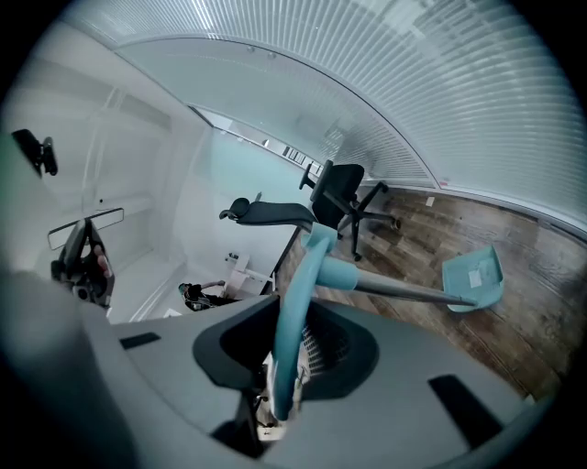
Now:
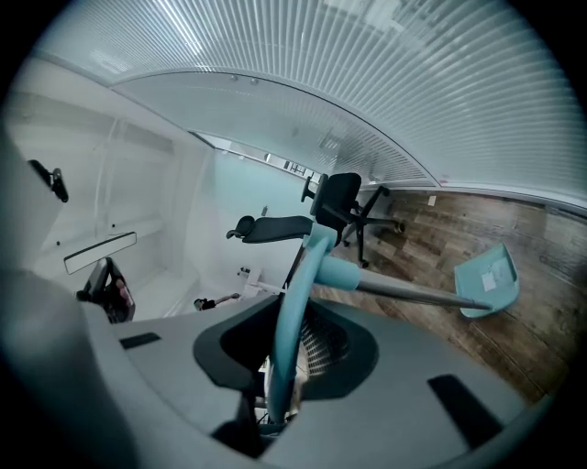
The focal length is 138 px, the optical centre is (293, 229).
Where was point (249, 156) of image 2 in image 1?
[247, 138]
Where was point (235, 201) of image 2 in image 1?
[229, 184]
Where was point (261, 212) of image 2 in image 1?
[256, 197]
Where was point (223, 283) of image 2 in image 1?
[210, 268]
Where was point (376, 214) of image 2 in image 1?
[373, 210]
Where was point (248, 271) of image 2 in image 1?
[236, 257]
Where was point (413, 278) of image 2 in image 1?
[405, 274]
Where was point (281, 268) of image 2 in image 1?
[270, 256]
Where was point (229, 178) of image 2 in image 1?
[225, 159]
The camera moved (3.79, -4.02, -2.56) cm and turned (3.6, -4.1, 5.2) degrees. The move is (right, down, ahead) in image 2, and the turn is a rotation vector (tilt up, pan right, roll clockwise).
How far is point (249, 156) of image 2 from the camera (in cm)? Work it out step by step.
In image 1: (247, 138)
Lens distortion: too large to triangulate
Depth by eye ≈ 229.2 cm
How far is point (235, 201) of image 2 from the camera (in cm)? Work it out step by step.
In image 1: (229, 184)
Lens distortion: small
Corrected for the turn = (229, 184) rotated by (-3.6, 4.1, -5.2) degrees = (238, 200)
Shift in x = 238 − 235 = 3 px, too small to triangulate
Depth by eye ≈ 244.7 cm
